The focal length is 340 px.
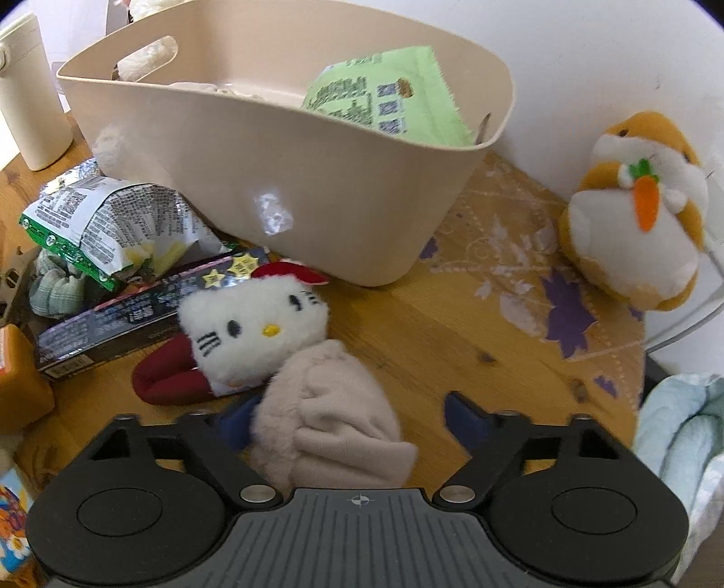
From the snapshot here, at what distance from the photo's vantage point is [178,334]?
0.547 feet

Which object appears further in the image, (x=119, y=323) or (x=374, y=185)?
(x=119, y=323)

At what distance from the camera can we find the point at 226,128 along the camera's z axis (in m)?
0.114

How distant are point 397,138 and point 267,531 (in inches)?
4.33

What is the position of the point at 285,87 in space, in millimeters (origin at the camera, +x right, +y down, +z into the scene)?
(-81, -229, 273)

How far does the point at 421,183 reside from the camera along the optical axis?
0.394 feet

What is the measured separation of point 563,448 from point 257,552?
7.3cm

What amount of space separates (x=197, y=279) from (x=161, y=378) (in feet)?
0.183

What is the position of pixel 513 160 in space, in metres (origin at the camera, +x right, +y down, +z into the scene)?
(0.153, -0.163, 0.300)

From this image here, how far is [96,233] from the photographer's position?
11.2cm

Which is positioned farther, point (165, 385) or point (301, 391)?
point (165, 385)

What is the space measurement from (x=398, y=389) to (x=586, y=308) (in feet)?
0.592

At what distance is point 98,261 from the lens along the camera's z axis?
0.350 ft

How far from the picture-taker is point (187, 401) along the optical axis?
0.482ft

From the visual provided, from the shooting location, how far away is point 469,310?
0.697ft

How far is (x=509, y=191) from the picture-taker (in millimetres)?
277

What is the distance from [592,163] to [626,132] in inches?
1.74

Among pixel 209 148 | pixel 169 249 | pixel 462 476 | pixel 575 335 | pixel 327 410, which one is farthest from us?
pixel 575 335

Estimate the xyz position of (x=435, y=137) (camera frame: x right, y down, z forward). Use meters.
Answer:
(0.028, -0.074, 0.123)

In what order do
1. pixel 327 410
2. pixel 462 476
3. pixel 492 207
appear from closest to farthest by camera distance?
pixel 462 476 < pixel 327 410 < pixel 492 207

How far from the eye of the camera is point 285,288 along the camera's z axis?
147 mm

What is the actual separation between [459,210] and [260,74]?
244 millimetres

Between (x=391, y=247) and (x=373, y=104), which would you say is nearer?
(x=373, y=104)
